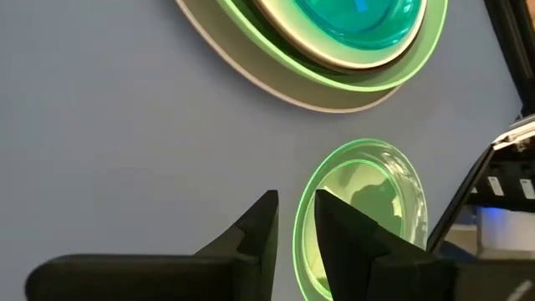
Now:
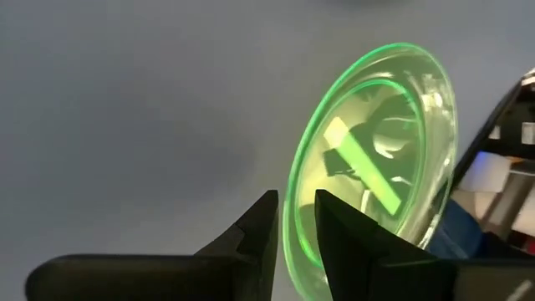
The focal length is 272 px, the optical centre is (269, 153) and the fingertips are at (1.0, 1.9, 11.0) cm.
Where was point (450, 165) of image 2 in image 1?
[424, 217]
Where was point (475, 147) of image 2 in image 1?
[455, 204]
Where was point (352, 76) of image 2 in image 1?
[332, 160]
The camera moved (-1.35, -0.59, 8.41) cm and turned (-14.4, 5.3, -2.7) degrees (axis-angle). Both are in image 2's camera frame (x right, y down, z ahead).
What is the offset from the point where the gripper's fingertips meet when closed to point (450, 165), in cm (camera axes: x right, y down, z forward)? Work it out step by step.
In image 1: (424, 217)
Lens distortion: small
Corrected for the turn = (424, 217) rotated by (14.4, -5.3, 2.7) degrees = (387, 152)
Shift in x = 387 - 450 = -63 px
Pixels from centre = 387 - 269 = 118 px
Depth = (focal length * move right - pixels from centre * move ahead) / shift = (272 * (-1.35) - 118 * 8.41) / (-63) = (-367.2 - 992.38) / (-63) = -1359.58 / (-63) = 21.6 cm
Right of the camera ≈ 14.6 cm
Down from the camera ≈ 1.0 cm
From the fingertips = (right, down, depth) - fingertips = (14.6, 1.0, 21.6) - (1.0, 1.9, 11.0) = (13.6, -0.9, 10.6) cm
Between the fingers? no
